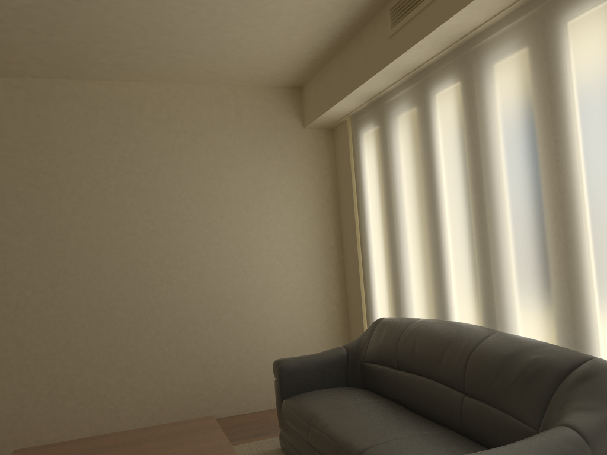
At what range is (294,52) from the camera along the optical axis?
13.8 ft

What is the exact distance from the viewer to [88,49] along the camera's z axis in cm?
385

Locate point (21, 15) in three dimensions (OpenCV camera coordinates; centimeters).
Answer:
(-175, -132, 326)

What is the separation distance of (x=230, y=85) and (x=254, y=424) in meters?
3.02

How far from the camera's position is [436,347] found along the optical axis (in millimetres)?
2938

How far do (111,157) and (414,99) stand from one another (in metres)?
2.56

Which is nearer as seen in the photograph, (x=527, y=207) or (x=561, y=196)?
(x=561, y=196)

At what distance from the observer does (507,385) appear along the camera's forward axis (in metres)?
2.38

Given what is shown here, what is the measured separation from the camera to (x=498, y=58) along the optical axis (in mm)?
2910

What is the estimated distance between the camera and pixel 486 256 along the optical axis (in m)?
3.10

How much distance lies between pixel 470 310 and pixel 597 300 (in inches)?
37.1

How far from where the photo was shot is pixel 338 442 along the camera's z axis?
8.79 feet

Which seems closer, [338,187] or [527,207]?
[527,207]

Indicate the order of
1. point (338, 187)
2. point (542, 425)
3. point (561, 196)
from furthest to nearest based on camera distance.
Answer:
point (338, 187), point (561, 196), point (542, 425)

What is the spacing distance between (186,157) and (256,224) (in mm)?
875

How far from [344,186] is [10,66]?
294 centimetres

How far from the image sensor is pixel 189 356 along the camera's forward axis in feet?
15.0

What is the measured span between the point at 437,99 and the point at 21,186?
330 cm

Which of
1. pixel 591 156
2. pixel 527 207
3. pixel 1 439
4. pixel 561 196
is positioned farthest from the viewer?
pixel 1 439

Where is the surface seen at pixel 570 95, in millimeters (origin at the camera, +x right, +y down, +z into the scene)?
(1253, -619, 2467)

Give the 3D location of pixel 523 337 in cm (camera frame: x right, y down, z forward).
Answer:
(106, 54, 255)

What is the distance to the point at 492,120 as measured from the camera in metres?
2.98

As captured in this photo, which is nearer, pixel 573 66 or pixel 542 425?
pixel 542 425
